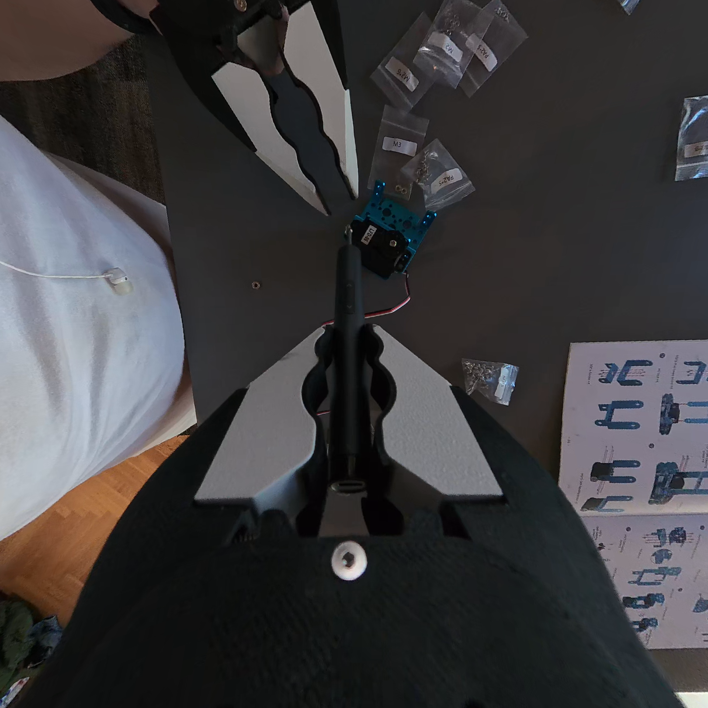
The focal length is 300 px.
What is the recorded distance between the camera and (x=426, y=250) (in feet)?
0.918

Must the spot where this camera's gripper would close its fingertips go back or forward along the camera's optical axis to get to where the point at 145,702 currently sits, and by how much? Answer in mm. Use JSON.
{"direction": "back", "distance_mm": 116}

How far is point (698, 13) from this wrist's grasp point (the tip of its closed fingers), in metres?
0.387

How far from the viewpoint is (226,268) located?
0.283 metres

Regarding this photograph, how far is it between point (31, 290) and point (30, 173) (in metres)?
0.084

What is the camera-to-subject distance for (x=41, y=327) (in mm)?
192

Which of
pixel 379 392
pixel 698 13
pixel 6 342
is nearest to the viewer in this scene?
pixel 379 392

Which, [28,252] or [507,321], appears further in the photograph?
[507,321]

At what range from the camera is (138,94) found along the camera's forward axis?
1.126m

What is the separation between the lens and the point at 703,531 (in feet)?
1.134

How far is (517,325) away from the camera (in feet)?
0.971

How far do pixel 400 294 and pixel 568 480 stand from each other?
272 millimetres

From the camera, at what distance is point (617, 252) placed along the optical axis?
279 mm

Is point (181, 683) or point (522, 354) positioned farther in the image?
point (522, 354)

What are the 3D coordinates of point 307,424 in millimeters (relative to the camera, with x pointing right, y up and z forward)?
(-13, -19, 81)

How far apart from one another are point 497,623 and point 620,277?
1.165 feet

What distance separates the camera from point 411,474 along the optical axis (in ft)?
0.224

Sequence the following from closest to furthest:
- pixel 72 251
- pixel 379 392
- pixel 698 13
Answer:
pixel 379 392
pixel 72 251
pixel 698 13

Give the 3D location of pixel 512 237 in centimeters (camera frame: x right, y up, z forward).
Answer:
(14.7, 10.8, 27.7)

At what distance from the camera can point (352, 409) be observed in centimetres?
11.5

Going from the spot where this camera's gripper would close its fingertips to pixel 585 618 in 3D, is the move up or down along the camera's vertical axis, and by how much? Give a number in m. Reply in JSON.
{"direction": "down", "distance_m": 0.055}

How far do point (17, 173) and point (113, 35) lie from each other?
0.129 metres

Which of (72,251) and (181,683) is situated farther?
(72,251)

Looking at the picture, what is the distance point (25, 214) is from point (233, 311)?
14.6cm

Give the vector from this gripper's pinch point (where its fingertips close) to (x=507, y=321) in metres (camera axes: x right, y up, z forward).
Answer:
(0.154, 0.019, 0.142)

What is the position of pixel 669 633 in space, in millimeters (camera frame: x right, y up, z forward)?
(410, -363, 386)

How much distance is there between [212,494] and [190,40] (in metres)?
0.229
